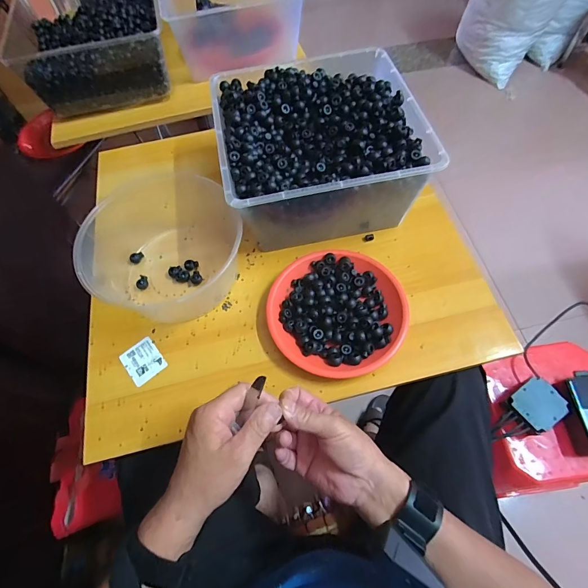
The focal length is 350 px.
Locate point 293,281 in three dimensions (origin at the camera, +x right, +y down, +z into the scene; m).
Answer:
(0.000, -0.019, 0.530)

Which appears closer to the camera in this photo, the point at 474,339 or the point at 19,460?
the point at 474,339

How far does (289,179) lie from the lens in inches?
19.98

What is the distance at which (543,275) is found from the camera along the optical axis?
105.8cm

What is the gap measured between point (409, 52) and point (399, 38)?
0.628 m

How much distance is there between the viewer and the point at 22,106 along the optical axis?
4.224 feet

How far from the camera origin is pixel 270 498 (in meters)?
0.734

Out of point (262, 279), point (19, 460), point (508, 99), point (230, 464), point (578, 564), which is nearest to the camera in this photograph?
point (230, 464)

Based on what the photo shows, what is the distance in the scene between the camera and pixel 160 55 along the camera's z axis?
0.687m

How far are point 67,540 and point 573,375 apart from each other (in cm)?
101.3

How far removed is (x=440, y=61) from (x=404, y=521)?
1810mm

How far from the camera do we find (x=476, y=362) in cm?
48.4

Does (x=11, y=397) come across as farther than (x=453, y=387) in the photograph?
Yes

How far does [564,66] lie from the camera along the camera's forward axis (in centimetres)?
142.9

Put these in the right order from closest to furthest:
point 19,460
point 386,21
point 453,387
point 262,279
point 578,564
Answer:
point 453,387
point 262,279
point 19,460
point 578,564
point 386,21

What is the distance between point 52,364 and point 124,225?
0.399m

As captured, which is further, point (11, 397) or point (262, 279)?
point (11, 397)

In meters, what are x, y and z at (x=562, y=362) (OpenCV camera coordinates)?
(0.517, 0.133, 0.675)

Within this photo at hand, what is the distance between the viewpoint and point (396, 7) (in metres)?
1.943

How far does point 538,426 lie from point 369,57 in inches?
26.96

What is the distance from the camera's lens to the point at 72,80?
679 mm

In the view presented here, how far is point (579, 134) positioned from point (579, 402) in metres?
1.090

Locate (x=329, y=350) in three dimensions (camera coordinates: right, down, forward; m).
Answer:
(0.048, 0.077, 0.483)
